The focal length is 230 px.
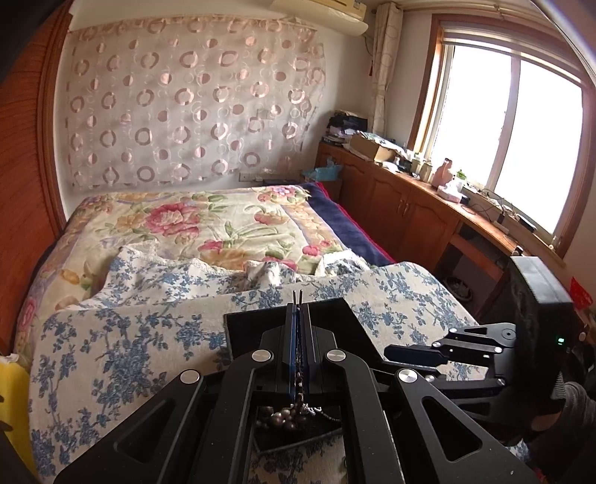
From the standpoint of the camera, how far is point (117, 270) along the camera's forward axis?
1.756 feet

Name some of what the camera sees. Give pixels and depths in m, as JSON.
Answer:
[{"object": "box", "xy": [335, 317], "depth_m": 0.242}, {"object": "floral bedspread", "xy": [209, 223], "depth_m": 0.953}, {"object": "wooden counter", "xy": [428, 201], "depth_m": 1.213}]

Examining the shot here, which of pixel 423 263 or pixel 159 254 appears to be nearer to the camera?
pixel 159 254

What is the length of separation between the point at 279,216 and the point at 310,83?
1.449 metres

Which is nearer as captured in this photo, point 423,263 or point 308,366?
point 308,366

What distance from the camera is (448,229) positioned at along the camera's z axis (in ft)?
3.663

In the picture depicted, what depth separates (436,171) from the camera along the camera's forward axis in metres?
1.316

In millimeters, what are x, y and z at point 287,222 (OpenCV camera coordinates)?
(-46, -142, 1057)

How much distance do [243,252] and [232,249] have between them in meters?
0.044

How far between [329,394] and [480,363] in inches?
7.03

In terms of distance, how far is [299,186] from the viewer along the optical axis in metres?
1.435

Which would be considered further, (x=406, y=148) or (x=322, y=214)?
(x=406, y=148)

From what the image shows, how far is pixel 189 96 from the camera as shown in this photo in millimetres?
1315

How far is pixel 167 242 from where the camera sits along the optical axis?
786mm

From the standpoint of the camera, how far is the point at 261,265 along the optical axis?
67.0 cm

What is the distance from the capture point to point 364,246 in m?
1.006

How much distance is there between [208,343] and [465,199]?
5.462 feet

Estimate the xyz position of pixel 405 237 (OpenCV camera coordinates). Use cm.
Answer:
(71.8, -10.8, 140.5)
